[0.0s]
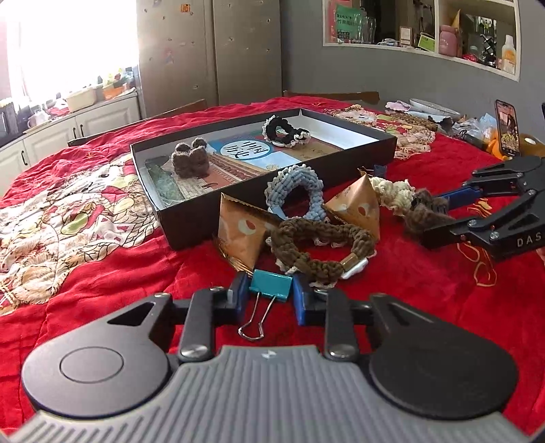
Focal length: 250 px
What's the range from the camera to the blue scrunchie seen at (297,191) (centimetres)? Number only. 23.1
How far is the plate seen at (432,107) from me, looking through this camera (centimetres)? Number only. 73.9
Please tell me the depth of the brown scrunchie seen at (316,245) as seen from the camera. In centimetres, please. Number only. 19.2
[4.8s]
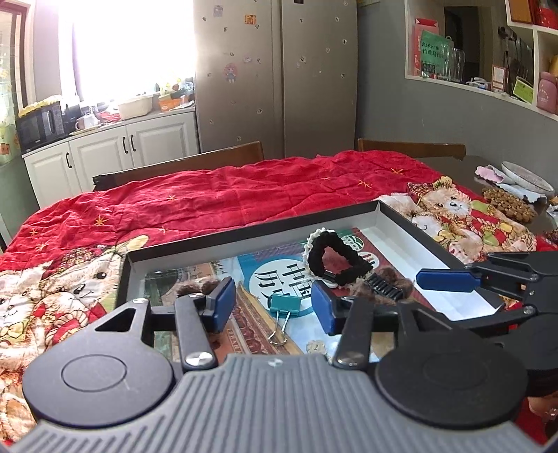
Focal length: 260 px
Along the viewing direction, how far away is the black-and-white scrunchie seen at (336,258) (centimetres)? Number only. 27.6
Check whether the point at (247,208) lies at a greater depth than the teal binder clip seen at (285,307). Yes.
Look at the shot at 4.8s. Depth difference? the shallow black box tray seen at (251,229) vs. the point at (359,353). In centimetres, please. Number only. 22.2
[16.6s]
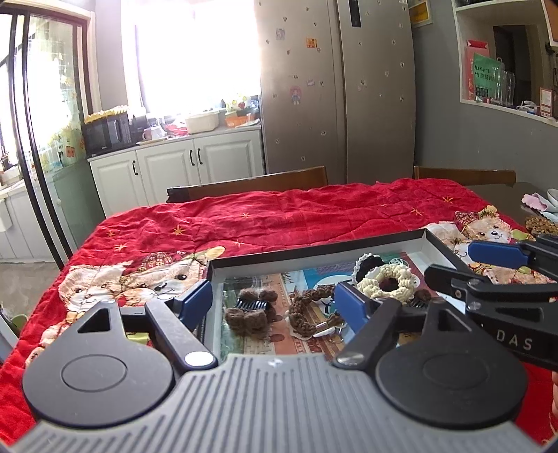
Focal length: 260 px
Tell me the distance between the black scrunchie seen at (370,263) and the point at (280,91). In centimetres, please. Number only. 116.9
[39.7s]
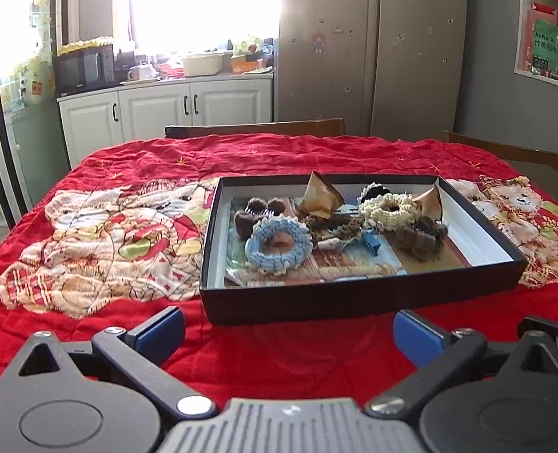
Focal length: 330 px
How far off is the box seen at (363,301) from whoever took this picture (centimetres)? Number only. 26.5
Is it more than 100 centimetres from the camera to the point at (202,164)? No.
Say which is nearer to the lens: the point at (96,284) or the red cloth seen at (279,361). red cloth seen at (279,361)
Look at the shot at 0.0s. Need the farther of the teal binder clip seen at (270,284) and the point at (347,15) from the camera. point at (347,15)
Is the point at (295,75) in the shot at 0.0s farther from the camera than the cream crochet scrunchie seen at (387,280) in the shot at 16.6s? Yes.
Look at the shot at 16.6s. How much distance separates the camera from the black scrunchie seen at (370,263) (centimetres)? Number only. 29.5
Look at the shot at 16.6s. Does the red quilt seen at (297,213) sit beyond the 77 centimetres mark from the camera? No.
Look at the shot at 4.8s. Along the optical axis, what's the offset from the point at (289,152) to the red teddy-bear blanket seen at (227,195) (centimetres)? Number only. -100.4
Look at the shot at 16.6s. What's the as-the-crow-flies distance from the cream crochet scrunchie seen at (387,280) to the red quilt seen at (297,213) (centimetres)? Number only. 25.1
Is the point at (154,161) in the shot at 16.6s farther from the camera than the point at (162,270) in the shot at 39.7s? Yes.
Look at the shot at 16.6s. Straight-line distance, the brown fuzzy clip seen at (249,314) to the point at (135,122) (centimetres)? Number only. 191.6
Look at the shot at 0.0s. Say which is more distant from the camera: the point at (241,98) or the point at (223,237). point at (241,98)
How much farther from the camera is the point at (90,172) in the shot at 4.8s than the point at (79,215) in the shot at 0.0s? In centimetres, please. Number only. 116.1
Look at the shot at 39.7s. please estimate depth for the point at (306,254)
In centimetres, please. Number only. 32.7
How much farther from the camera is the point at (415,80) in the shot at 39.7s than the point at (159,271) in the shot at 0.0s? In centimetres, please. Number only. 119.4
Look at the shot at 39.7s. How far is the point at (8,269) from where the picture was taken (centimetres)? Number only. 29.9
